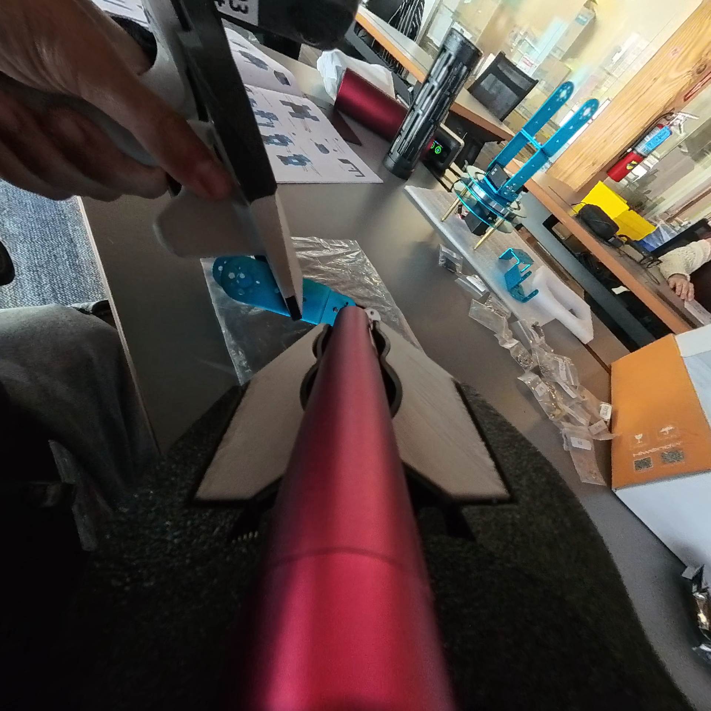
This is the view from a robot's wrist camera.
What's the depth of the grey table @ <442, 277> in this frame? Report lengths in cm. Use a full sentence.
The grey table @ <442, 277> lies at roughly 39.3 centimeters from the camera.
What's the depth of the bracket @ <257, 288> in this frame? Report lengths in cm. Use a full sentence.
The bracket @ <257, 288> lies at roughly 16.9 centimeters from the camera.
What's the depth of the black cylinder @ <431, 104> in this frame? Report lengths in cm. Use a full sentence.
The black cylinder @ <431, 104> lies at roughly 44.4 centimeters from the camera.
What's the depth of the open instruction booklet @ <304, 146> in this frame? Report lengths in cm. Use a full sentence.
The open instruction booklet @ <304, 146> lies at roughly 41.4 centimeters from the camera.
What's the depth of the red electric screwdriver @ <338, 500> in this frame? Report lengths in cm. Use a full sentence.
The red electric screwdriver @ <338, 500> lies at roughly 5.4 centimeters from the camera.
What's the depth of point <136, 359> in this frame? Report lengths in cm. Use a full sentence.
Point <136, 359> lies at roughly 17.0 centimeters from the camera.
